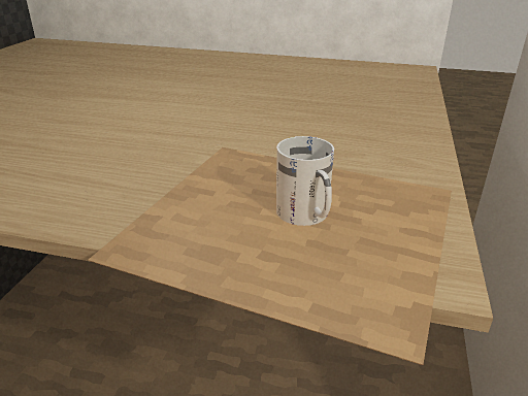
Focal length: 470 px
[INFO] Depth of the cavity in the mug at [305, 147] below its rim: 4.2 in
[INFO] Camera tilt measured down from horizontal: 31 degrees
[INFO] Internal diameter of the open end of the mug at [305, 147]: 3.3 in
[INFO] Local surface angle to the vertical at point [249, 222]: 90 degrees
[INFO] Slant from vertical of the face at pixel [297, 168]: 0 degrees
